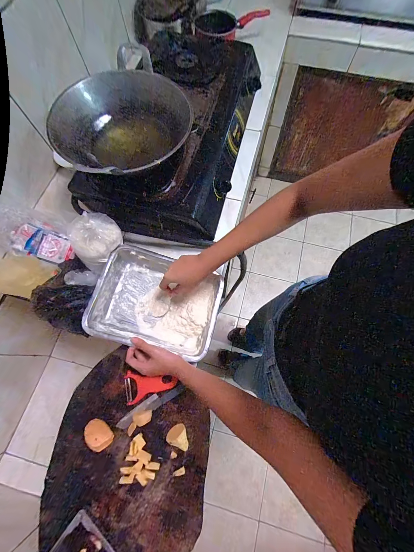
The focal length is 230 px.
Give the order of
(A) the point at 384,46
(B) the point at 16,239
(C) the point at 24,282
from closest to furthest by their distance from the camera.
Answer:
(C) the point at 24,282
(B) the point at 16,239
(A) the point at 384,46

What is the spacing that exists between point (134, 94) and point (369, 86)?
1.14 metres

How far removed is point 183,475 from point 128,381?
20.9 cm

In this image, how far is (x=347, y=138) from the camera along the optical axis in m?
1.30

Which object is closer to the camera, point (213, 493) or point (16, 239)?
point (16, 239)

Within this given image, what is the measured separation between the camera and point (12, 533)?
0.53 meters

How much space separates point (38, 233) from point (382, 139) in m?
1.62

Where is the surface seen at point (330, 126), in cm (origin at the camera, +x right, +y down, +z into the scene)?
(68.8, -83.1, 126.1)

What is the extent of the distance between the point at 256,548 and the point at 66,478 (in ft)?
3.53

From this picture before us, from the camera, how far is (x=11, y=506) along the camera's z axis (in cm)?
61.6

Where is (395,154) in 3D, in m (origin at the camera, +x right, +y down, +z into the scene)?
(1.073, -0.687, 1.274)

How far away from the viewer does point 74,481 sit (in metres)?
0.43

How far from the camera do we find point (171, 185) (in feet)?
1.82

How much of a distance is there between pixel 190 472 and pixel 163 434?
0.09 m

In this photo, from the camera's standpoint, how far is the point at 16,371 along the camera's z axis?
0.67 m

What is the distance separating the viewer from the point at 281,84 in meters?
1.12

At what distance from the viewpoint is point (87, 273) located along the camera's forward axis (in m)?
0.52

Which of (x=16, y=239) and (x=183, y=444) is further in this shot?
(x=16, y=239)

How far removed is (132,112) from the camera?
564 millimetres

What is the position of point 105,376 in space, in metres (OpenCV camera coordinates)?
(-0.220, 0.218, 0.497)

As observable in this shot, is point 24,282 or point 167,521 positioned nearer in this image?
point 167,521

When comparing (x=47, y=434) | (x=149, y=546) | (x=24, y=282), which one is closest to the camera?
(x=149, y=546)

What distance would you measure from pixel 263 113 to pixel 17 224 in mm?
843
